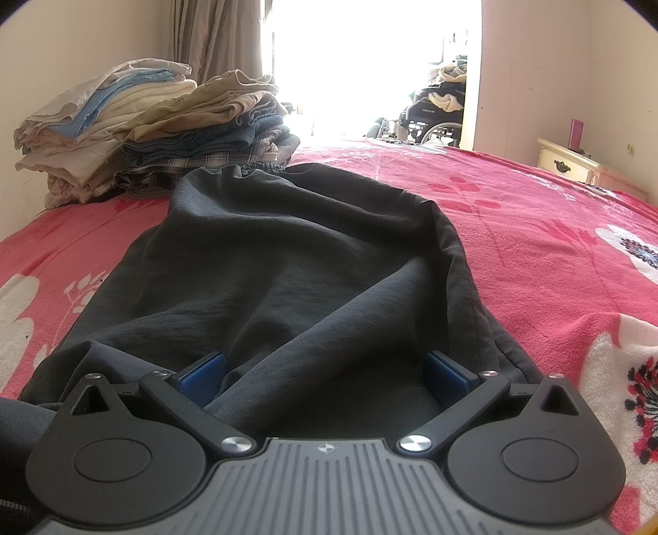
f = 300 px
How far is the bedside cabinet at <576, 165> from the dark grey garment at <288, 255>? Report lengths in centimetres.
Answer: Straight line: 155.0 centimetres.
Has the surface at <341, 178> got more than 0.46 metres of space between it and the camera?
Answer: nope
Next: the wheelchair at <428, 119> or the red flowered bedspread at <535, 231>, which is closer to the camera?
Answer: Pretty sure it's the red flowered bedspread.
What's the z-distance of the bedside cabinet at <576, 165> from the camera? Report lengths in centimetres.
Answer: Maybe 104.2 centimetres.
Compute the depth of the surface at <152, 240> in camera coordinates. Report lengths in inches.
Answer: About 7.5 inches.
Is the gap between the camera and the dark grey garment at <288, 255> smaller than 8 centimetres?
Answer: nope
